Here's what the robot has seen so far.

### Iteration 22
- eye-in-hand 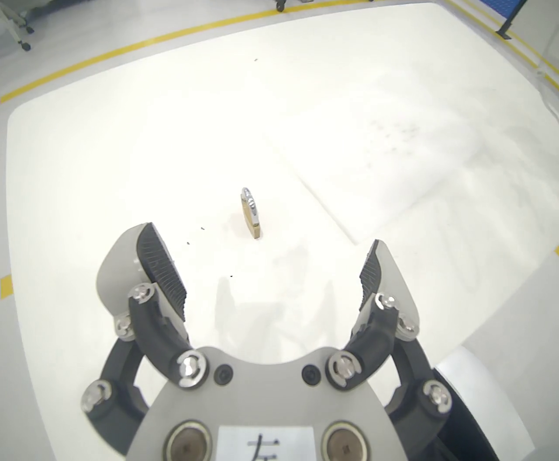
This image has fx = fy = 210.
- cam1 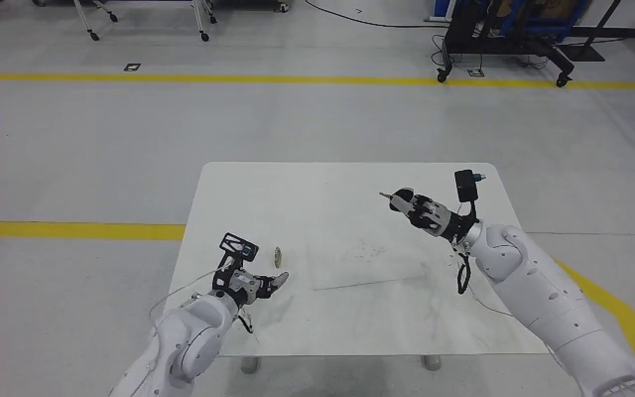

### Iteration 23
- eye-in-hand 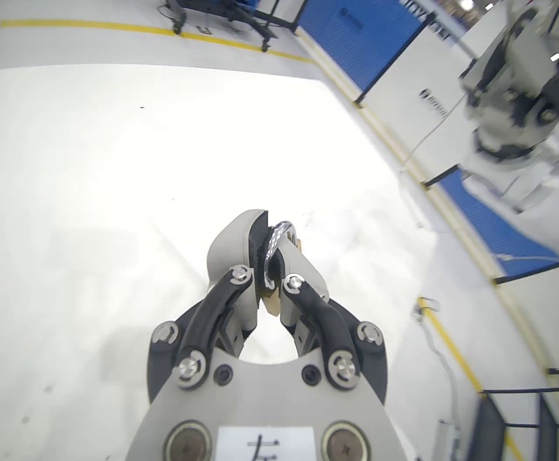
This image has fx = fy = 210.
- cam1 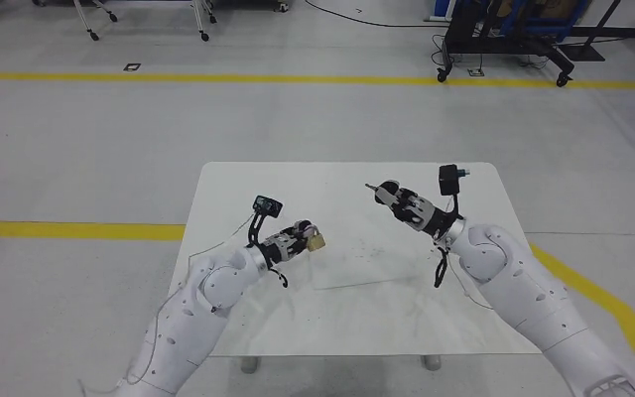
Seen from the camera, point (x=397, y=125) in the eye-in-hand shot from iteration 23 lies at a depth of 2.723 m.

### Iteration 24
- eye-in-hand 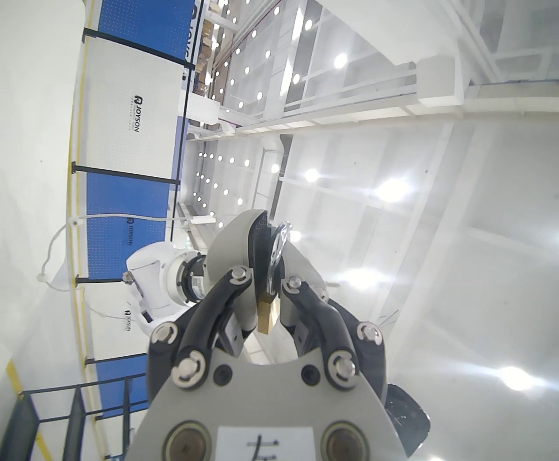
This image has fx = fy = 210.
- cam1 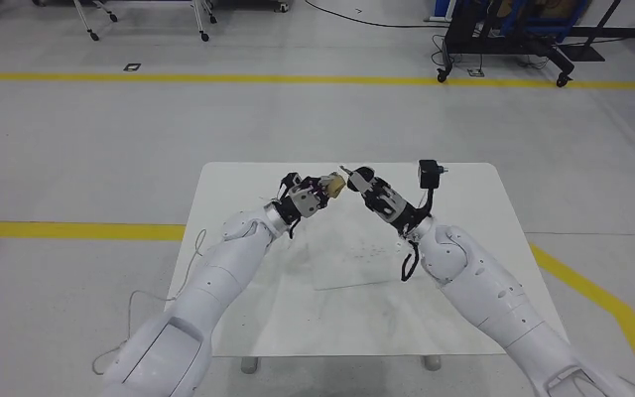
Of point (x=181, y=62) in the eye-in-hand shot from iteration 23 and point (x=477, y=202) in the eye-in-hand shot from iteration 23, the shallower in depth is point (x=181, y=62) in the eye-in-hand shot from iteration 23.
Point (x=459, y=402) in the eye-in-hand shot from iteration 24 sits 3.840 m from the camera.
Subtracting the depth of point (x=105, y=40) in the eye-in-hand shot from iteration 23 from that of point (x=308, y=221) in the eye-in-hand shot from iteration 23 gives -0.883 m.
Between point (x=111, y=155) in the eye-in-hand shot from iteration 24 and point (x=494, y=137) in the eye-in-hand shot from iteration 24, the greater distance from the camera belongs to point (x=494, y=137) in the eye-in-hand shot from iteration 24.
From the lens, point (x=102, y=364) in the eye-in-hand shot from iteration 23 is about 0.156 m away.
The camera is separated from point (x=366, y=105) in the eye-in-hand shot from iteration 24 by 4.656 m.
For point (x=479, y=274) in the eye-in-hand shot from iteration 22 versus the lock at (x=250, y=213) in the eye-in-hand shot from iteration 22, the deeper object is point (x=479, y=274) in the eye-in-hand shot from iteration 22.
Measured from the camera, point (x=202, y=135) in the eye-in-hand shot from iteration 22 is 0.290 m away.
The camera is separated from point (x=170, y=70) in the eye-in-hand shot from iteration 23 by 0.326 m.
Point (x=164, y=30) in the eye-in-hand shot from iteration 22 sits 1.544 m from the camera.
